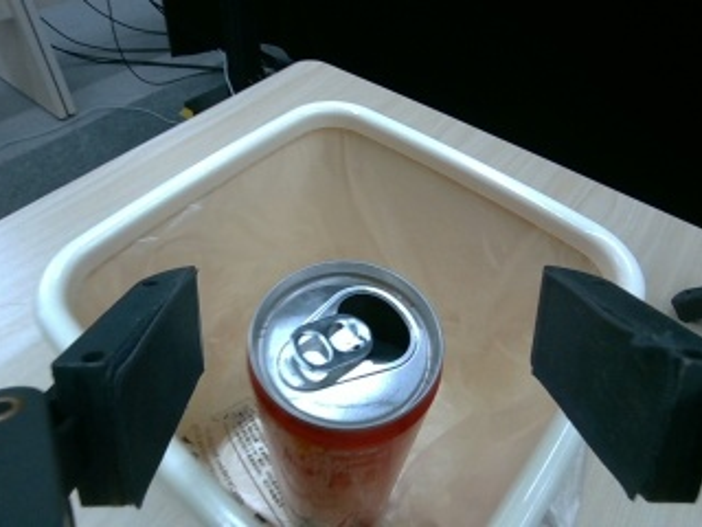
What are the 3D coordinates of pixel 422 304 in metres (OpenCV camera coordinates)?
(0.021, 0.012, 0.142)

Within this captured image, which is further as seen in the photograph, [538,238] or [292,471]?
[538,238]

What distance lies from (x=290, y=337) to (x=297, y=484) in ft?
0.178

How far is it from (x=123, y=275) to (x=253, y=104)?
14.06 inches

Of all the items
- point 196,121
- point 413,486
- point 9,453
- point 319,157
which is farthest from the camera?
point 196,121

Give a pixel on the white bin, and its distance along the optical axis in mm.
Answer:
(198,183), 185 mm

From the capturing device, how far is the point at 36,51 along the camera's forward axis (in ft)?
4.406

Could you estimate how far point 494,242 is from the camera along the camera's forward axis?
0.677ft

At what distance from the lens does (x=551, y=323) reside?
0.307ft

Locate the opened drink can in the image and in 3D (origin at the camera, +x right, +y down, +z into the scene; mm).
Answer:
[345,380], at (-2, 31, 126)

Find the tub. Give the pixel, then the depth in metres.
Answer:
[330, 117], 0.216 metres

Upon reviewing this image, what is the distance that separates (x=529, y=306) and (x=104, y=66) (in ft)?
6.387

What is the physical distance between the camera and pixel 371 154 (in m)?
0.222

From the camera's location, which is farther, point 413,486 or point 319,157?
point 413,486

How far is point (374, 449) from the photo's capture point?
124mm

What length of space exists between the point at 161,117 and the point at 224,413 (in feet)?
4.949

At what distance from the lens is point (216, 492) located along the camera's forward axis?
110mm

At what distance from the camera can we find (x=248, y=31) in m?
1.425

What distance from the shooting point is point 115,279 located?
0.170m

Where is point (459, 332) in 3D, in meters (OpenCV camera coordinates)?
(0.056, 0.036, 0.250)
